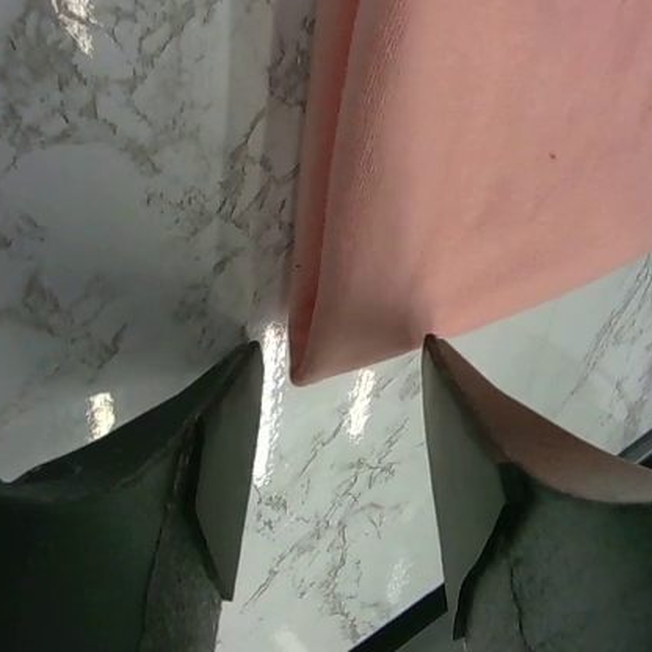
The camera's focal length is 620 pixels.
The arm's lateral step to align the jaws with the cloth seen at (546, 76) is 47 millimetres right.
